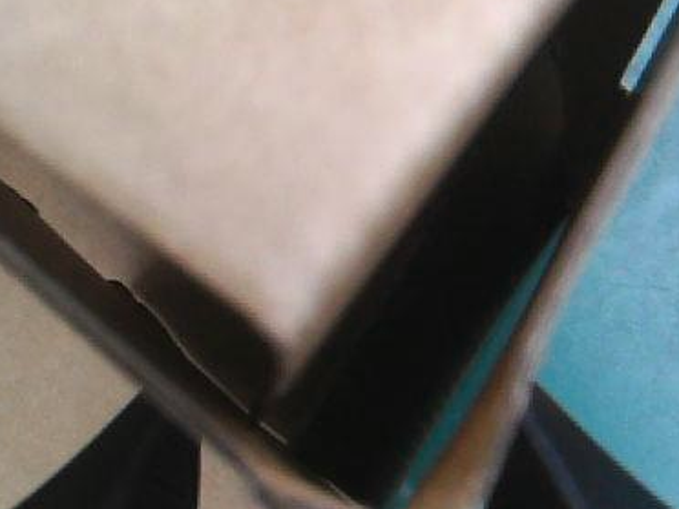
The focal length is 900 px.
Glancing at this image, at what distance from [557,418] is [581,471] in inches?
0.49

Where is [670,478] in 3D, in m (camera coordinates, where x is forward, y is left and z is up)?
(0.238, -0.085, -0.057)

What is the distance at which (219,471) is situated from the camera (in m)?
0.26

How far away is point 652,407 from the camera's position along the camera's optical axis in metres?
0.24

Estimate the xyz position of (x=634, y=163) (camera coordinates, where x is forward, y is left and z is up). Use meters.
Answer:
(0.242, -0.079, 0.025)

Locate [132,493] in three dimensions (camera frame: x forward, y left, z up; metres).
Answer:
(0.090, 0.020, -0.023)

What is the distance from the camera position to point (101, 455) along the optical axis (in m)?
0.10

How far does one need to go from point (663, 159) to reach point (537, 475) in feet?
0.55

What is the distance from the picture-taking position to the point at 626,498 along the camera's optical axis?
9.1 centimetres

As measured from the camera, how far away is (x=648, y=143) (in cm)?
24.2

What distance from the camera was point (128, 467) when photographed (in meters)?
0.09

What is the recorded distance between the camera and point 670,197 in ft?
0.79

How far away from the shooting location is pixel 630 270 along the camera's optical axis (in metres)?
0.24

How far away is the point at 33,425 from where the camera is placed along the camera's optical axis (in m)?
0.27
